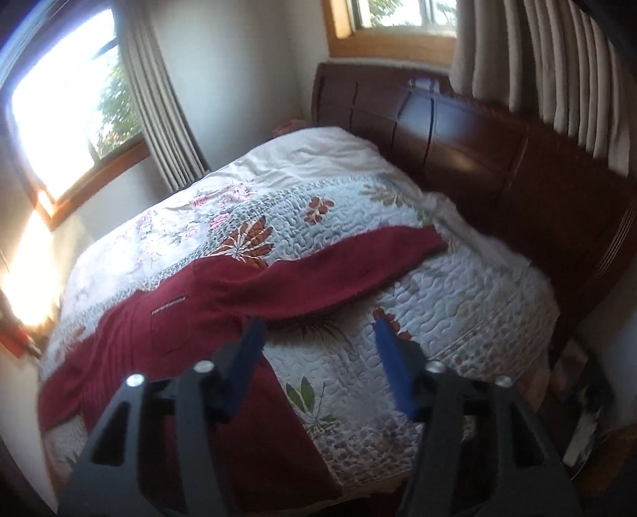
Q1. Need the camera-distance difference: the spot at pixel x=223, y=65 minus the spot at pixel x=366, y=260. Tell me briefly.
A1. 818 millimetres more distance.

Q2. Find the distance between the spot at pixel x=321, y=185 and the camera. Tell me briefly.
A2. Close to 622 millimetres.

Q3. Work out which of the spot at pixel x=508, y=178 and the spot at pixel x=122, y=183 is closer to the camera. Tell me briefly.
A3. Looks like the spot at pixel x=508, y=178.

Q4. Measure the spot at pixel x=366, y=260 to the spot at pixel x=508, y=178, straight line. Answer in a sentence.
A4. I'd say 548 millimetres.

